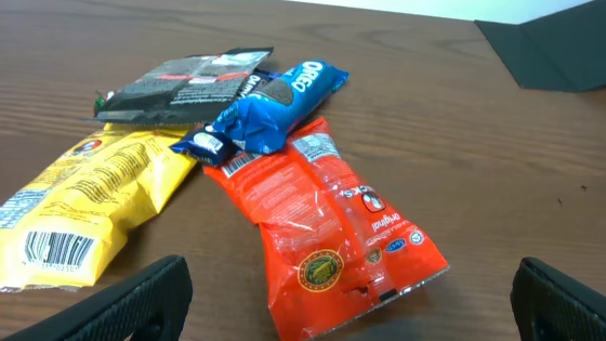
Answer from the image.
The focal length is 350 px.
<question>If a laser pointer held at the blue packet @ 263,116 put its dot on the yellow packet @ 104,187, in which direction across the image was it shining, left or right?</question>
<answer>Left</answer>
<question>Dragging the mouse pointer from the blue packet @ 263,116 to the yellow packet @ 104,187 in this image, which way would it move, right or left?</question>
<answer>Left</answer>
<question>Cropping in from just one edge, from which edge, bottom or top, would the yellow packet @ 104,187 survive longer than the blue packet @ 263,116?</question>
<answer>Top</answer>
